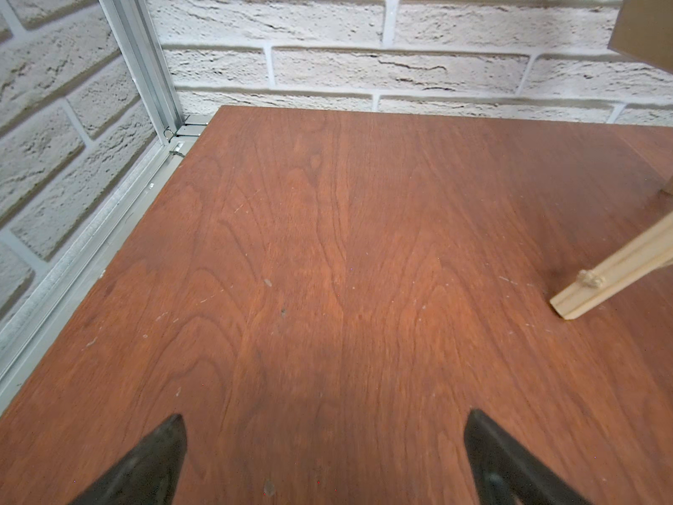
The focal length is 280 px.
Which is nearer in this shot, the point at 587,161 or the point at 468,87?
the point at 587,161

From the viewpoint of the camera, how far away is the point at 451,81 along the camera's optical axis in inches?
14.23

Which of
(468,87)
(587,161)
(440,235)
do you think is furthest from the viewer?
(468,87)

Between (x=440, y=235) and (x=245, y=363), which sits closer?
(x=245, y=363)

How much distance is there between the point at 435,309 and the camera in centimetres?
19.5

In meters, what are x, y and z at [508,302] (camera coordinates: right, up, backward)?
(0.120, -0.033, -0.201)

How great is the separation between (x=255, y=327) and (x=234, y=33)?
0.336 m

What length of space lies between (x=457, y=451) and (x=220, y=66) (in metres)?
0.441

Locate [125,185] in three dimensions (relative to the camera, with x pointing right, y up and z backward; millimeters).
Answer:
(-246, 73, -325)

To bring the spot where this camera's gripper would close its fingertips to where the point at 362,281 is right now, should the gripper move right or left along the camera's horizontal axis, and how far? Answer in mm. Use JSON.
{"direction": "right", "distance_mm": 22}

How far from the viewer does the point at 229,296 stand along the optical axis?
0.653ft

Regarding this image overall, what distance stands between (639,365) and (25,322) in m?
0.438

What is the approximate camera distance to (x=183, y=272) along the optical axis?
21.2cm

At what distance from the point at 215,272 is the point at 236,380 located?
3.21 inches

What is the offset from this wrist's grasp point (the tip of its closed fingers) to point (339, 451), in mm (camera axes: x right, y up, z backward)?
(4, -42, -47)

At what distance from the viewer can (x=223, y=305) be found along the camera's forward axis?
193 millimetres

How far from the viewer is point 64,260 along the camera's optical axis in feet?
0.856

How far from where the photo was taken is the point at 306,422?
14.9cm

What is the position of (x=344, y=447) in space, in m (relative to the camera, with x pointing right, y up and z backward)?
(0.004, -0.093, -0.142)

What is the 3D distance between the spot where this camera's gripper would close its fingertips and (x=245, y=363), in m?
0.092

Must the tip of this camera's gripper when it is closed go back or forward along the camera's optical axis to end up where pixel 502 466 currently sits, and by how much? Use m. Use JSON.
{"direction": "back", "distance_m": 0.019}

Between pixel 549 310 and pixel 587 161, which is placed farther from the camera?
pixel 587 161

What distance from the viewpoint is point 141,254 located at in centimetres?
22.2

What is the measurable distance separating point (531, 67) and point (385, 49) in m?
0.175

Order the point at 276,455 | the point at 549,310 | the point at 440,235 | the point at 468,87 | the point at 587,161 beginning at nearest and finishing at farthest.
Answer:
1. the point at 276,455
2. the point at 549,310
3. the point at 440,235
4. the point at 587,161
5. the point at 468,87

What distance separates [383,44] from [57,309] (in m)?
0.410

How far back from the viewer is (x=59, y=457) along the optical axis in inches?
5.40
